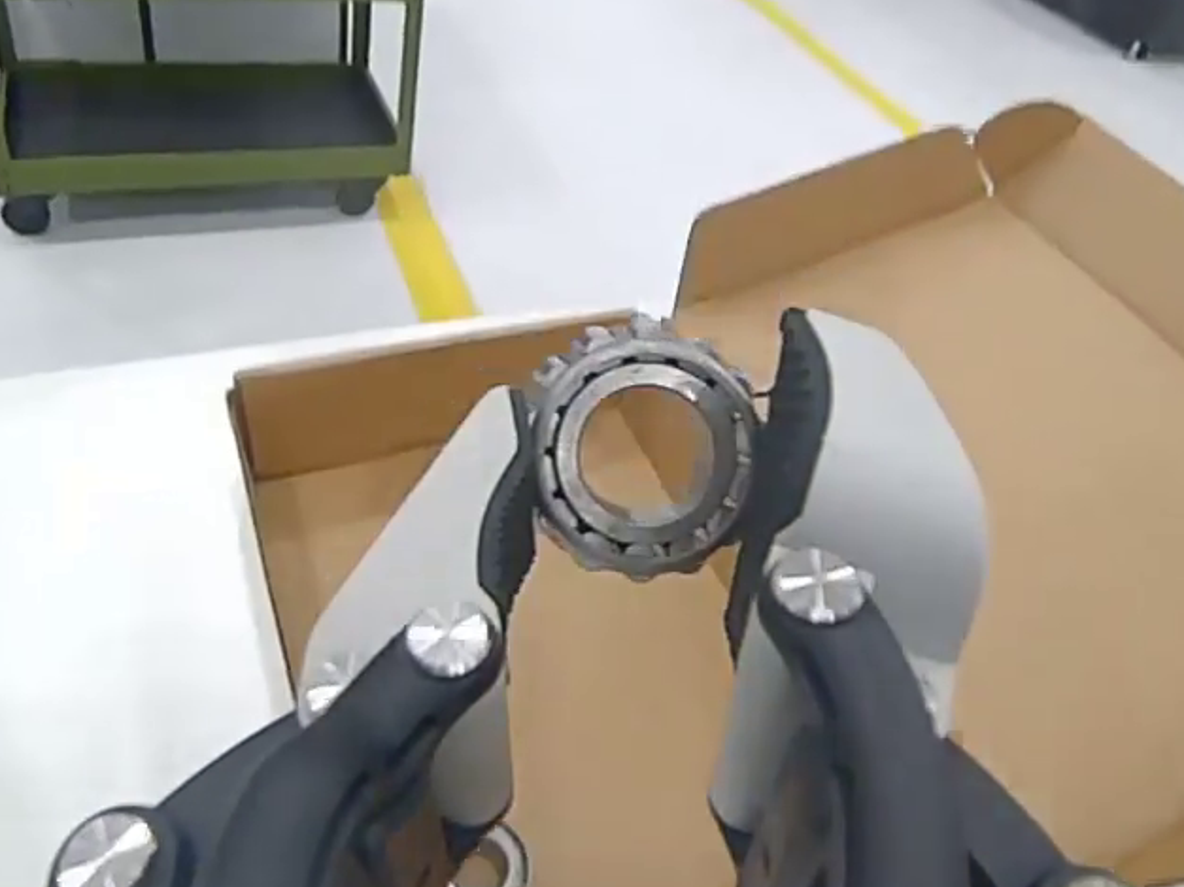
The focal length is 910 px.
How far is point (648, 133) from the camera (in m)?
1.961
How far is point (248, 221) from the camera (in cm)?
153.6
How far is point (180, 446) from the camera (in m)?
0.449
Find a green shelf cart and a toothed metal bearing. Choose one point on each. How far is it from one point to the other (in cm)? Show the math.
Green shelf cart: pixel (65, 127), depth: about 141.2 cm
Toothed metal bearing: pixel (635, 355), depth: about 12.4 cm
Difference in the image plane: about 95.5 cm
Depth difference = 141.2 - 12.4 = 128.8 cm
Distance = sqrt(difference in the image plane^2 + depth difference^2) = sqrt(95.5^2 + 128.8^2) = 160.3 cm
